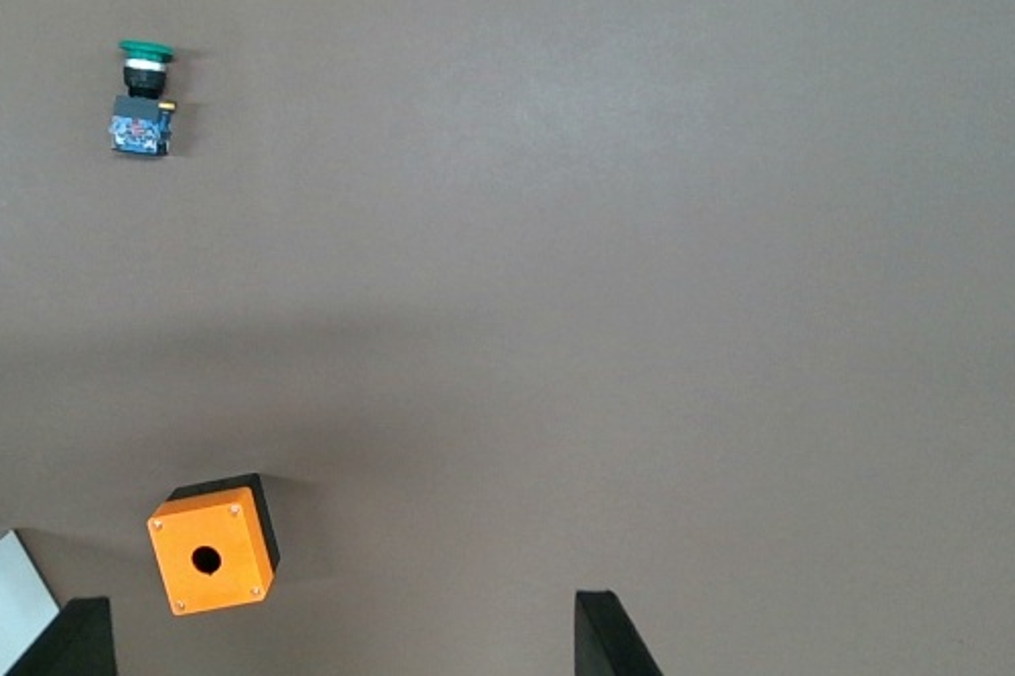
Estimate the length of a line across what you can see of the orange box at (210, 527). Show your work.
Real span ≈ 9.4 cm
Opposite edges: (202, 483), (226, 605)
Span in pixels = sqrt((226 - 202)^2 + (605 - 483)^2) = 124 px
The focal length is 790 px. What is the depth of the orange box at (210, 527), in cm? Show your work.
Depth = focal length * real span / span in pixels = 790 * 9.4 / 124 = 59.9 cm
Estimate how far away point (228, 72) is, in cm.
58.0
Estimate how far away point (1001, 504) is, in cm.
60.4
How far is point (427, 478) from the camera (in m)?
0.623
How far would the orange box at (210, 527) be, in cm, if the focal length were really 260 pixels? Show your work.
Depth = focal length * real span / span in pixels = 260 * 9.4 / 124 = 19.7 cm
